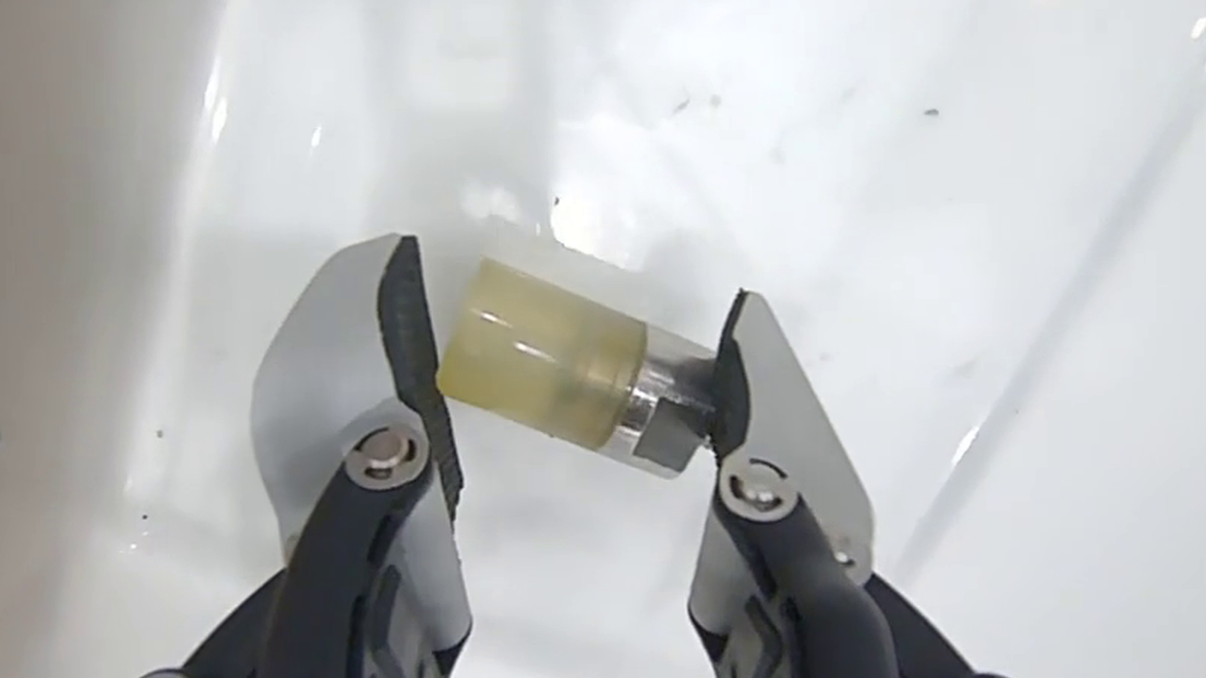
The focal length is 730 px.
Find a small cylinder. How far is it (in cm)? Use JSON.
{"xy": [541, 379], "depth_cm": 12.3}
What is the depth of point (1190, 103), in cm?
13.6
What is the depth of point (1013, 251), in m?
0.144
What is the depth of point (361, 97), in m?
0.128
